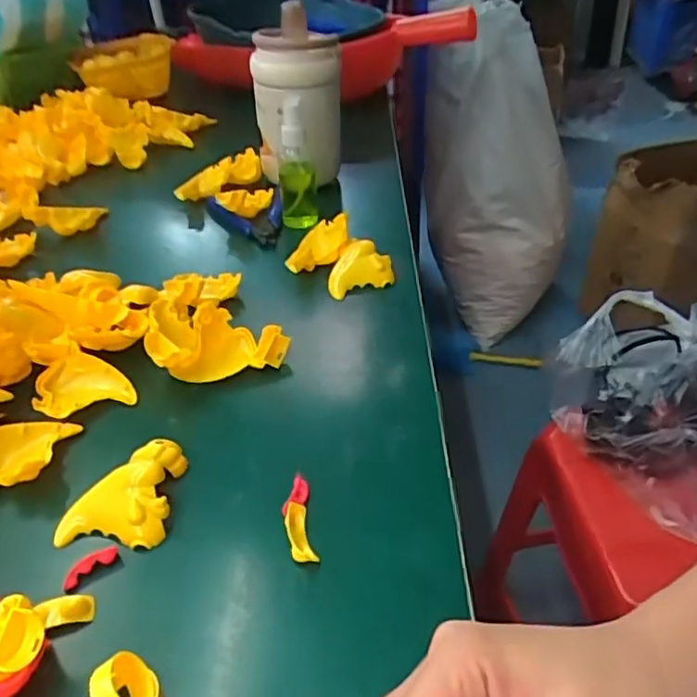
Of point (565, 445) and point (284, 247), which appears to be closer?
point (284, 247)

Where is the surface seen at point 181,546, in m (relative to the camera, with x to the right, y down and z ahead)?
(-0.089, 0.105, 0.333)

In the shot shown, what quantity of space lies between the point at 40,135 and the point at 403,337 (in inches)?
20.13

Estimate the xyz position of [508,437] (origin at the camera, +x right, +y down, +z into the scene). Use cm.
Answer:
(37.7, 21.1, 147.7)

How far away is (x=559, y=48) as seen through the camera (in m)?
2.391

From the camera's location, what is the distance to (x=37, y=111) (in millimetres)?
740

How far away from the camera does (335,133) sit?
0.701 metres

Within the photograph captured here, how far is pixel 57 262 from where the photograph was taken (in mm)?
586

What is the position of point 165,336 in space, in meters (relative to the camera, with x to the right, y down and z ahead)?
(-0.121, -0.008, 0.412)

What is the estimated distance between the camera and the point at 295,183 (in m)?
0.610

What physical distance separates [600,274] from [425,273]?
42.5 cm

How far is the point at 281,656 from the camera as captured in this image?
0.943 ft

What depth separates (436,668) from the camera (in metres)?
0.207

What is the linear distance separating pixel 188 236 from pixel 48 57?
44.8cm

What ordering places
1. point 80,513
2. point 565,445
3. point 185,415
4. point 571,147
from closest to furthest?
point 80,513 < point 185,415 < point 565,445 < point 571,147

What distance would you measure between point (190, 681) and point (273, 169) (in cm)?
51.4

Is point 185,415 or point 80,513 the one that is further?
point 185,415

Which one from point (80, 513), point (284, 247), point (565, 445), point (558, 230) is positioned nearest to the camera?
point (80, 513)

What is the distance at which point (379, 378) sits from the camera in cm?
44.9

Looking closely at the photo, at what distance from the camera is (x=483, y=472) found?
146.0 centimetres

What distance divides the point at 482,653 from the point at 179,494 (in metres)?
0.209

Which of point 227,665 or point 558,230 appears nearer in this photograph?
point 227,665

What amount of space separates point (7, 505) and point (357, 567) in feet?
0.661
